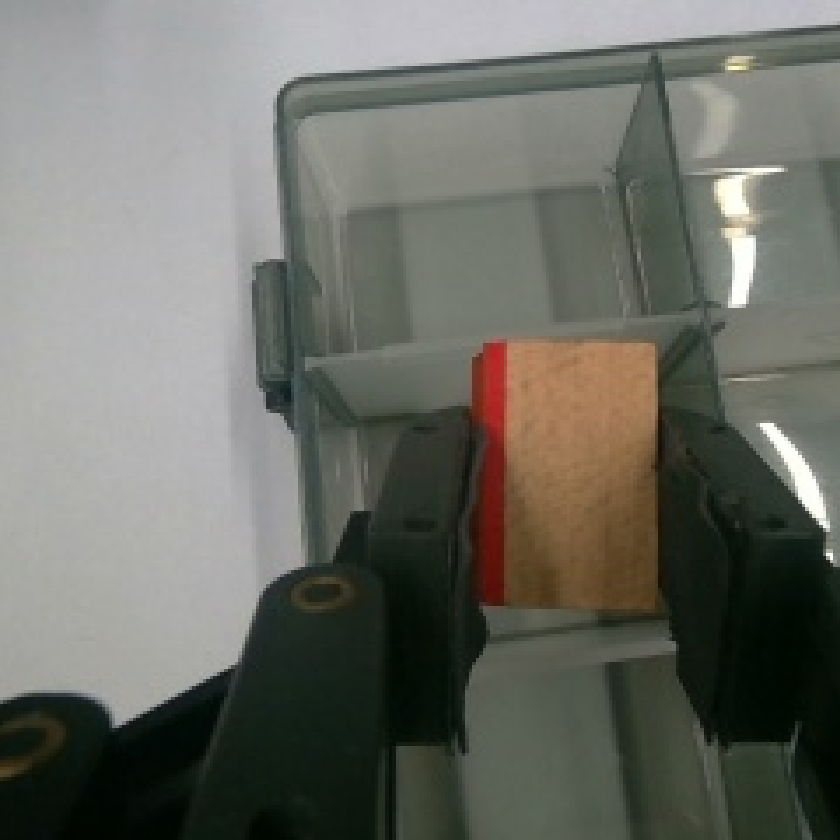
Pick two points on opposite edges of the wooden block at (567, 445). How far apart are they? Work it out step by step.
Real span ≈ 3.0 cm
Edge pixels: (567, 341), (567, 607)
Apparent span = 607 - 341 = 266 px
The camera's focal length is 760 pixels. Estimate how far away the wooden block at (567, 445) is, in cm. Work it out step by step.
Depth = focal length × real span / apparent span = 760 × 3.0 / 266 = 8.6 cm
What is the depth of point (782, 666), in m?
0.070
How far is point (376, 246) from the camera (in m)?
0.164
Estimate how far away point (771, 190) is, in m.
0.168
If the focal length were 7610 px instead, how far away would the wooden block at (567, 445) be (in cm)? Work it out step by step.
Depth = focal length × real span / apparent span = 7610 × 3.0 / 266 = 85.8 cm
